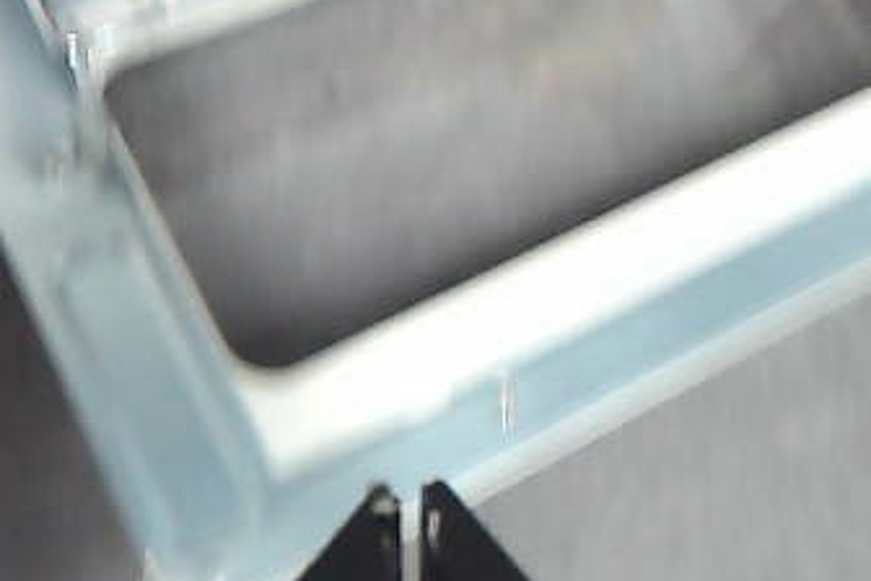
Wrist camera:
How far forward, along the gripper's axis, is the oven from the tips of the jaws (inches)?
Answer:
8.6
